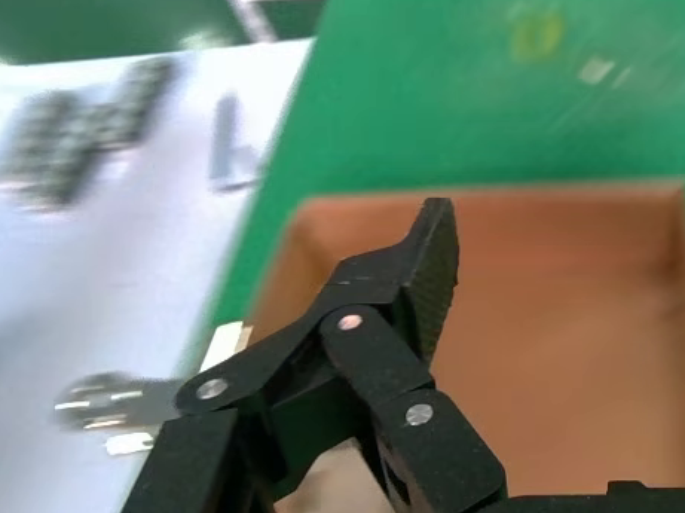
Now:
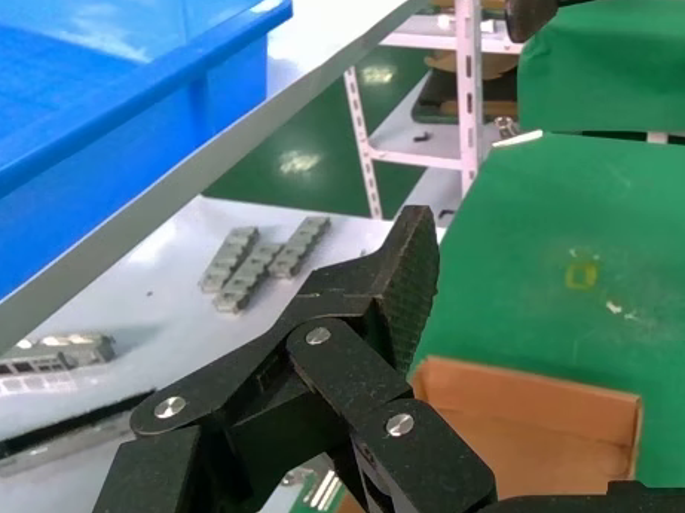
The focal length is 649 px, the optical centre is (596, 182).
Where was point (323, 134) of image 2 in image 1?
out of view
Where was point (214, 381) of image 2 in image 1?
on the gripper
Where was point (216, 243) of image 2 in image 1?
[3, 122]
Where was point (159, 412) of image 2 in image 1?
on the gripper
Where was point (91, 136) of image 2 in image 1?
out of view
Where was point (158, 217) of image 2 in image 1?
out of view
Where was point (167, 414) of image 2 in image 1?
on the gripper
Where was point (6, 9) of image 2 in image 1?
out of view
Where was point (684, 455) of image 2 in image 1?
out of view
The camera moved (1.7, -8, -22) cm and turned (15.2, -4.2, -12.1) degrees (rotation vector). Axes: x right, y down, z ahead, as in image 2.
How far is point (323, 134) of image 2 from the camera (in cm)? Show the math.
Match in image 1: out of view, so can't triangulate
Depth ≈ 242.5 cm
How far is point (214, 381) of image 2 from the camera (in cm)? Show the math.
Match in image 1: it moves with the camera, so can't triangulate
Depth ≈ 9.8 cm
